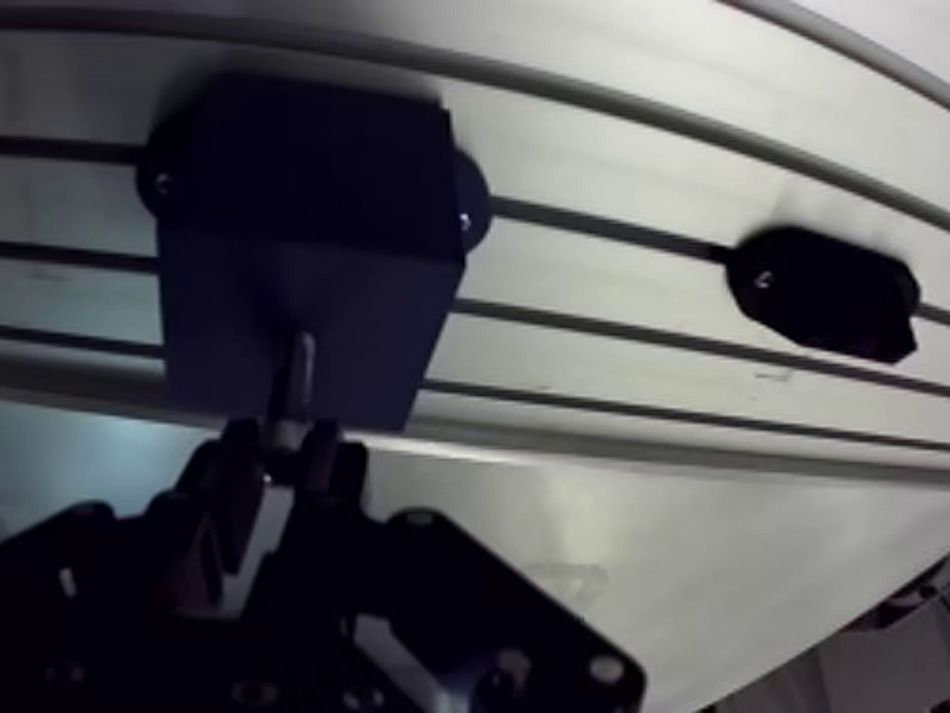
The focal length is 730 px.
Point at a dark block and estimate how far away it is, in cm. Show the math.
Pixel: (310, 232)
Opposite edges: (161, 239), (463, 265)
Size in the image = √((463 − 161)² + (265 − 239)²) = 303 px
True size ≈ 7.3 cm
Distance from the camera = focal length × true size ÷ size in the image = 730 × 7.3 ÷ 303 = 17.6 cm
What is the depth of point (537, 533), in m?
0.410
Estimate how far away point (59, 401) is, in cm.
30.6
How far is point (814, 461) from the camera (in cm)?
38.6
